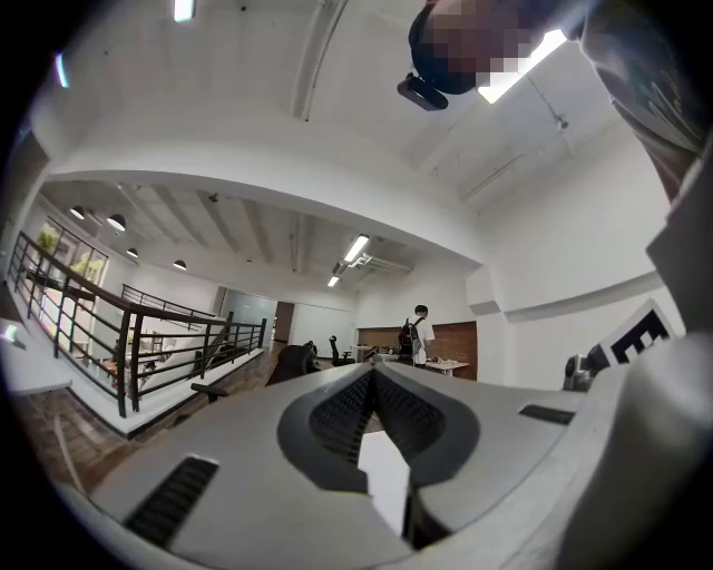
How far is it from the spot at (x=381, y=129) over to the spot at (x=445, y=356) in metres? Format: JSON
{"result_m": 3.30}

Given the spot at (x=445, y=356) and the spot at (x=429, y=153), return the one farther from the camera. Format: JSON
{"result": "spot at (x=445, y=356)"}

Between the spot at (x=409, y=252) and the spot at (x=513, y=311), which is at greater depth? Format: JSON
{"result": "spot at (x=409, y=252)"}

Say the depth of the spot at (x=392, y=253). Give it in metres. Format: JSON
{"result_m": 3.84}

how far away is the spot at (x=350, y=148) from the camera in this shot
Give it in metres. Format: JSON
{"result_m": 1.51}

